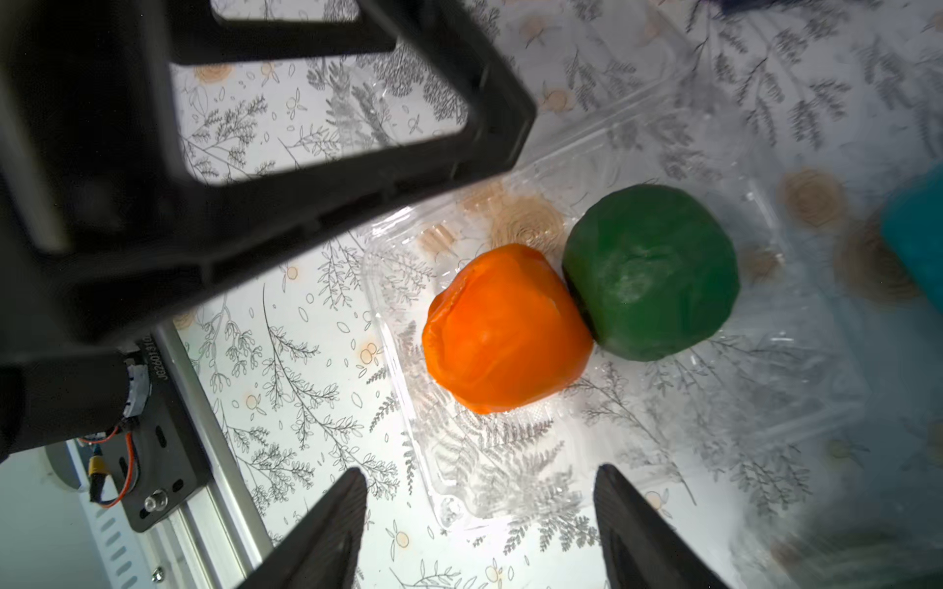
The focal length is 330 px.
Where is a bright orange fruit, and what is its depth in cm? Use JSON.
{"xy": [506, 334], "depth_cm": 12.5}
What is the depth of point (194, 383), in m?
0.243
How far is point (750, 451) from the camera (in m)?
0.166
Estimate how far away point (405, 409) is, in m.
0.205
